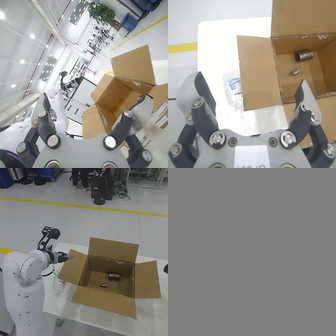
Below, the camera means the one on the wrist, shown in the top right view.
[INFO] sensor-to-dark metal cylinder @ [303, 56] distance: 0.451 meters.
[INFO] the dark metal cylinder @ [303, 56] width (real): 0.051 meters.
[INFO] real length of the dark metal cylinder @ [303, 56]: 0.085 meters.
